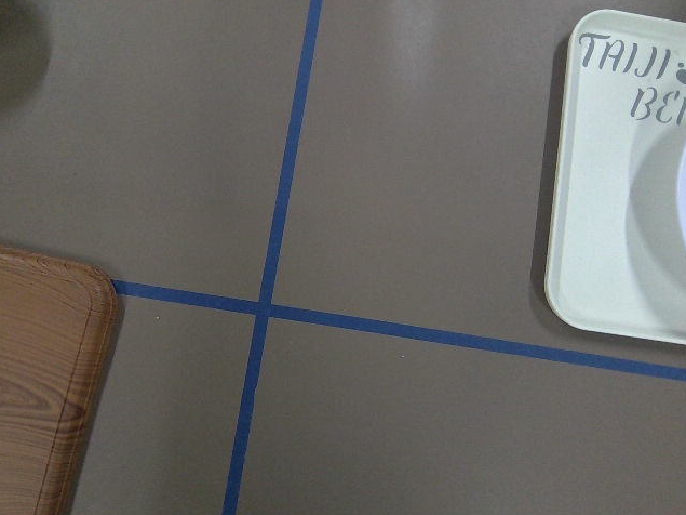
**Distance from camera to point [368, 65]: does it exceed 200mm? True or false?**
true

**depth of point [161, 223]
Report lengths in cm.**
39.5cm, roughly.

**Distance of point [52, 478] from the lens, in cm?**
Estimated at 36.1cm.

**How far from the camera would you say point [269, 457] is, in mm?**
It's 377mm away.

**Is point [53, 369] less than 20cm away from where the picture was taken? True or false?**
false

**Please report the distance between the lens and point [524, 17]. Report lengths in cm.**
Point [524, 17] sits about 43.0cm away.

